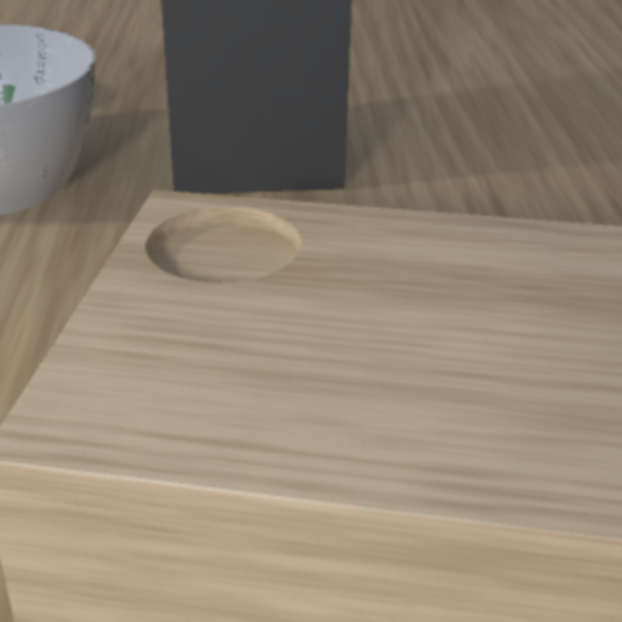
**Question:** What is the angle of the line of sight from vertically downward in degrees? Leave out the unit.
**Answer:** 57

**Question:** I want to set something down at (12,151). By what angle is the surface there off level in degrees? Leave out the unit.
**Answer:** 76

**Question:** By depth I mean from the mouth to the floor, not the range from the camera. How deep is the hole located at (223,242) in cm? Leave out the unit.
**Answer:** 0.6

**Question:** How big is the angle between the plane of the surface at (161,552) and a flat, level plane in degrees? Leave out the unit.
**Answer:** 90

